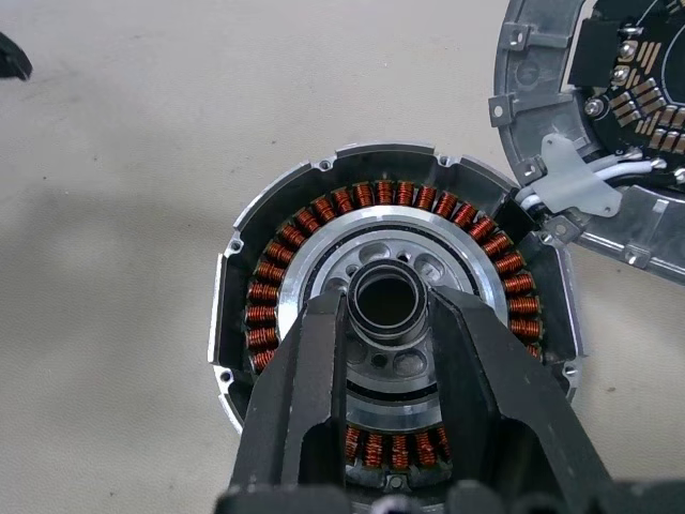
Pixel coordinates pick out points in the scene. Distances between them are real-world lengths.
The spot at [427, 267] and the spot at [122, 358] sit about 9.6 cm from each other.
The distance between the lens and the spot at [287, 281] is 11.5 cm.
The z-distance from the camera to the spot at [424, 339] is 10.1 cm.
